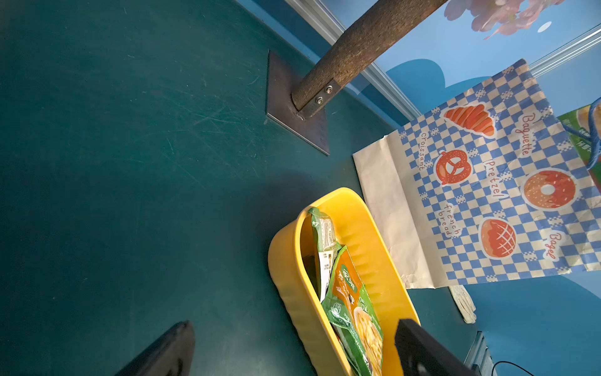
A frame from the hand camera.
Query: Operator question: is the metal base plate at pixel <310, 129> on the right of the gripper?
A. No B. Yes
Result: B
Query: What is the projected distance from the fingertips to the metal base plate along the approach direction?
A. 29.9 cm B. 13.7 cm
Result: A
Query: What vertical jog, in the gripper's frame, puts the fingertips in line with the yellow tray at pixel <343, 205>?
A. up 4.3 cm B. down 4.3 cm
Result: B
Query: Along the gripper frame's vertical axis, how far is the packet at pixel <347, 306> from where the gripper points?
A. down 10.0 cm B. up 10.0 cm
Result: A
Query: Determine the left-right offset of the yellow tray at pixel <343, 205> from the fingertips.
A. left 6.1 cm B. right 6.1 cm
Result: B
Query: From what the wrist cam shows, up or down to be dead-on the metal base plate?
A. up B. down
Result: A
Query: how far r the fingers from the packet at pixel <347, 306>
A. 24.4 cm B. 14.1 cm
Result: B
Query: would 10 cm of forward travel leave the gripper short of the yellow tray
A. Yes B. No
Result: A
